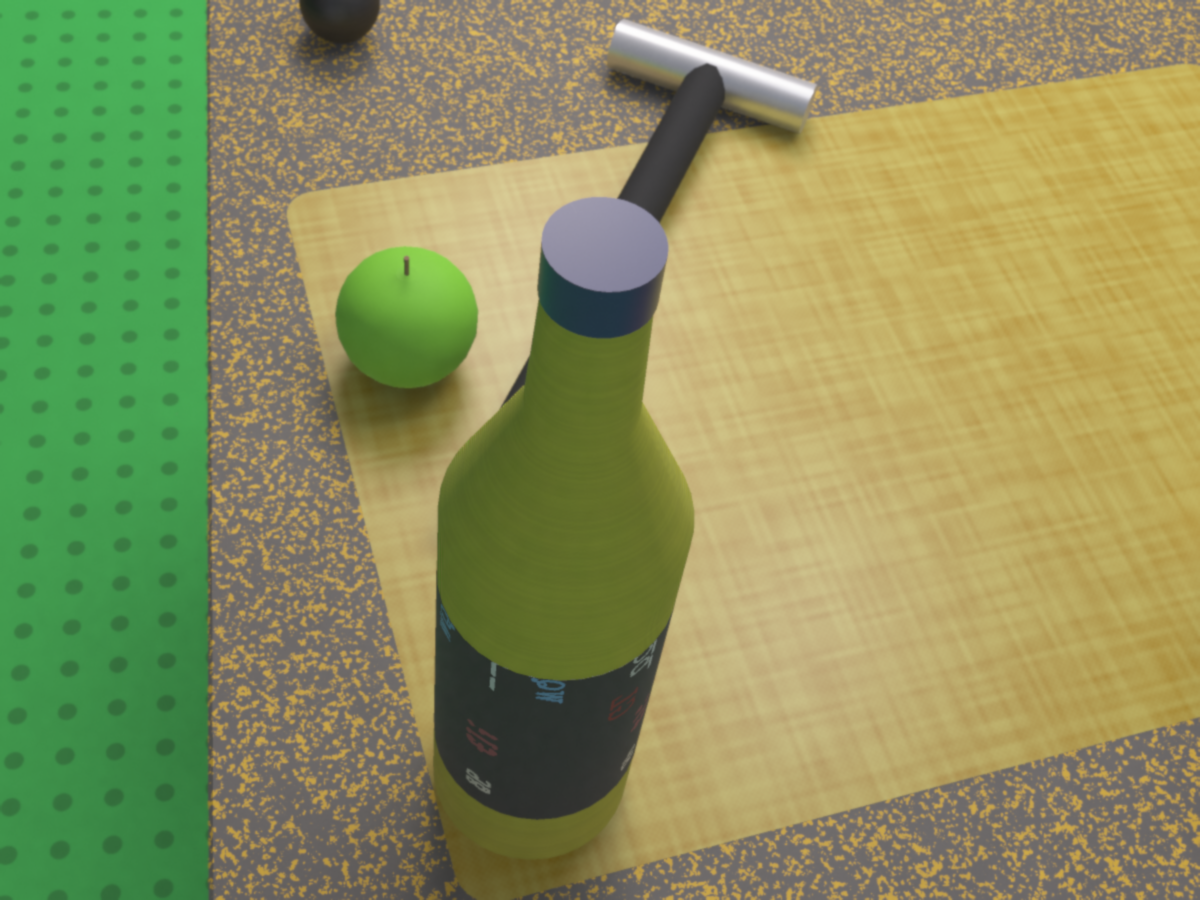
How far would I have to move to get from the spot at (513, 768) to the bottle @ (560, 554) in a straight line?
About 12.6 cm

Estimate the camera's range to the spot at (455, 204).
About 77.9 cm

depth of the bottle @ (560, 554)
About 42.5 cm

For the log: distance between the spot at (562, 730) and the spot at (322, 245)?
About 34.3 cm

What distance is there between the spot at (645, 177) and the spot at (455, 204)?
About 9.6 cm

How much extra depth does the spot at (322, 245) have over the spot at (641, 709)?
About 23.1 cm

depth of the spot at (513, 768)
About 52.3 cm

